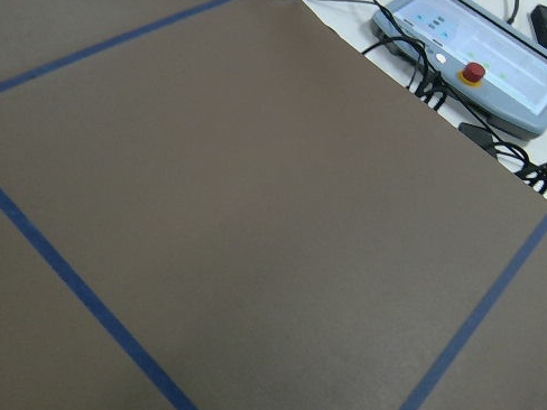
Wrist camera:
I'd like to know which is nearer the camera: point (279, 213) or point (380, 81).
point (279, 213)
Is point (540, 187) out past 0.3 m from the camera? Yes or no?
yes
Which one is deeper in the image, point (499, 394) or point (517, 208)?
point (517, 208)
Say the depth of point (295, 18).
0.588 m
In this image, is point (392, 362) over 0.9 m away from the camera? Yes or no?
no
Give the 3D distance separating point (540, 187) and point (279, 213).
0.373 m
